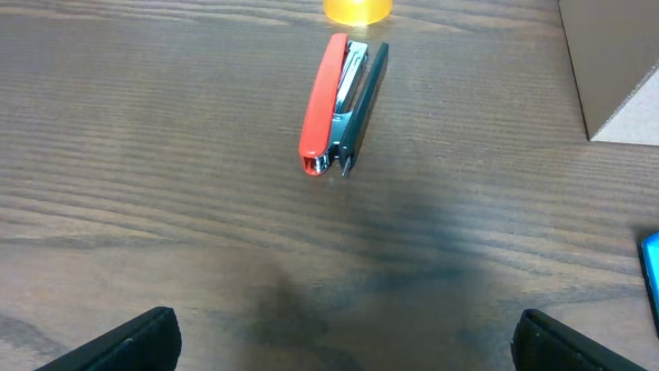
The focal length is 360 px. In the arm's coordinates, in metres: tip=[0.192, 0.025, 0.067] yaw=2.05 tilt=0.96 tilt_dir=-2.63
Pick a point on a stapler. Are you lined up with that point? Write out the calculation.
Stapler: at (334, 123)
Spot straight below the gripper: (349, 358)
Gap right in the image ≈ -0.007 m
Gap up in the image ≈ 0.121 m
Image right, in the arm's axes = (cos(yaw), sin(yaw)) = (cos(2.05), sin(2.05)) = (-0.461, 0.887)
Image up, in the arm's axes = (-sin(yaw), cos(yaw)) = (-0.887, -0.461)
Move = gap right · image right + gap up · image up = -0.007 · (-0.461, 0.887) + 0.121 · (-0.887, -0.461) = (-0.104, -0.062) m
Target = tip + move = (0.192, 0.025) + (-0.104, -0.062) = (0.088, -0.037) m
Length of the move = √((-0.104)² + (-0.062)²) = 0.121 m
Lined up (within 0.02 m)? 0.121 ≥ 0.02, so no
